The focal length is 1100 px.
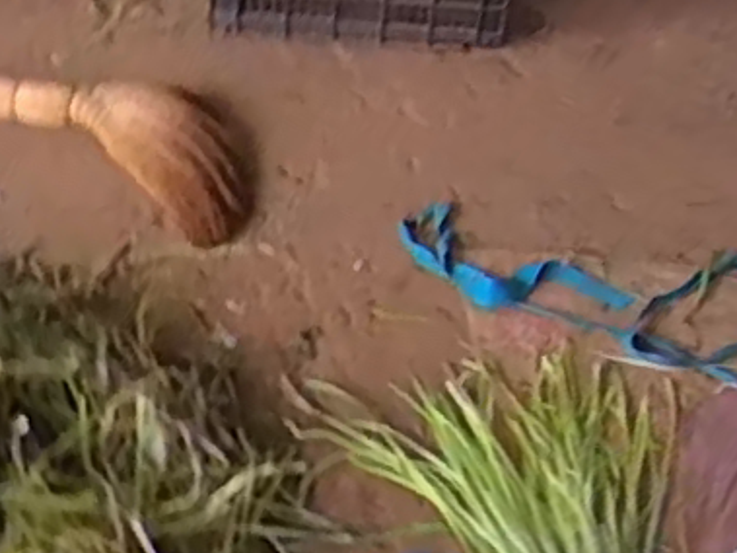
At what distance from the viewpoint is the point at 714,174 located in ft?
5.276

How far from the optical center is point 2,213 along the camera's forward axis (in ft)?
4.430

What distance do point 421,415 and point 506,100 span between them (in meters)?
0.650

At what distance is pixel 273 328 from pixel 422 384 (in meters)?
0.194

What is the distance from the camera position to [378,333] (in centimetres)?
125.0

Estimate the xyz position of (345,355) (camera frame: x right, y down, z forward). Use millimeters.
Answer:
(-26, 88, 1218)

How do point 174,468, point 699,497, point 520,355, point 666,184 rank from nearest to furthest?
point 174,468 < point 699,497 < point 520,355 < point 666,184

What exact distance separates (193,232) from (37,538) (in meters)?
0.532

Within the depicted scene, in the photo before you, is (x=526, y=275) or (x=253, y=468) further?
(x=526, y=275)

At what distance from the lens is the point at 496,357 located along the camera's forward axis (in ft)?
4.025

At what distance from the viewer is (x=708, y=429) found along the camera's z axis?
1.182 m

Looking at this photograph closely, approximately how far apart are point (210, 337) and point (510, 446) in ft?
1.184

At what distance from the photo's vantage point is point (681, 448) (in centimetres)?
116.2

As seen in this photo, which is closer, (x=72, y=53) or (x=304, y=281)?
(x=304, y=281)

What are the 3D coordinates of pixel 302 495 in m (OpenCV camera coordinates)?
(-0.063, 0.209, 1.040)

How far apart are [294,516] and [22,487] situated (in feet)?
0.833

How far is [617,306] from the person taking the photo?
1306mm

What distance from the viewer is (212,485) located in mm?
1019

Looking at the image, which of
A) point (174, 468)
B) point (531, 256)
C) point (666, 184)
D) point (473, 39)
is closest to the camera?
point (174, 468)

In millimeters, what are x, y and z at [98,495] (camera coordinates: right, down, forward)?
(-235, 190, 944)

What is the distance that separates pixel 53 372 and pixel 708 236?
0.910 metres

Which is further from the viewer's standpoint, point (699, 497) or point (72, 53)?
point (72, 53)

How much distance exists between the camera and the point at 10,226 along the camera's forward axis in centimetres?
134.1
